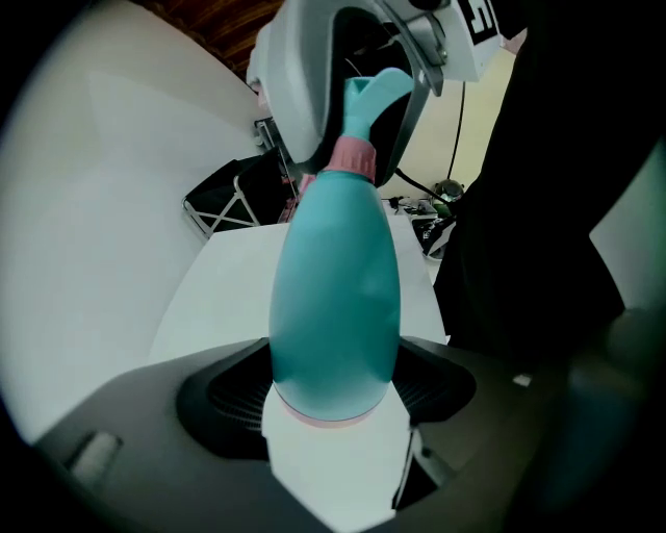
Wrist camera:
How far into the scene is the pink collar at (355,159), counting from the camera? In mm, please. Digits only. 63
depth from camera for the point at (441,210)
In mm, please. Digits only. 1330
Estimate the real-world distance between the point at (260,127) and the pink collar at (355,159). In mm, please. Digits only. 2238
How long would a straight line from the point at (218,151) to the point at (233,321) be? In mm, please. Digits only. 1616
What's farther from the viewpoint: the point at (436,145) or the point at (233,321)? point at (436,145)
the point at (218,151) further from lens than the point at (214,336)
Reply YES or NO. YES
Report the depth value at the point at (260,127). In mm, please. Digits only. 1406
